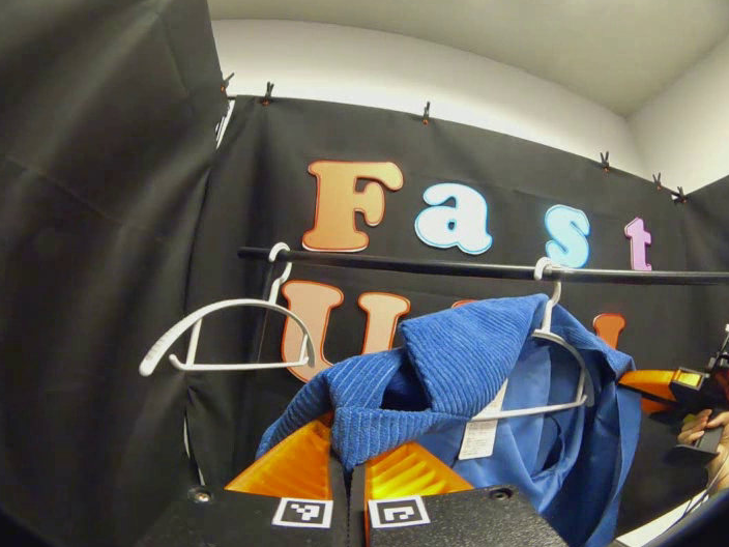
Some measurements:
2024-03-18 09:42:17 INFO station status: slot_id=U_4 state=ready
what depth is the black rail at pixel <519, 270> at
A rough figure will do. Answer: 0.34 meters
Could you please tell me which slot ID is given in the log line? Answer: The slot ID given in the log line is U_4.
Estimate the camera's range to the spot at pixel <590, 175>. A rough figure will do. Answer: 0.94 meters
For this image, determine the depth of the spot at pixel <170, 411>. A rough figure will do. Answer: 0.69 meters
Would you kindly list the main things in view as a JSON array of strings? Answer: ["blue garment", "white hangers", "black rail", "colourful letters", "black curtain", "clips", "orange gripper fingers", "square black-and-white markers", "hand"]
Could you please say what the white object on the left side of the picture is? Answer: It is an empty white clothes hanger.
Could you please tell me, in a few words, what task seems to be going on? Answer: Handling a garment on a hanger.
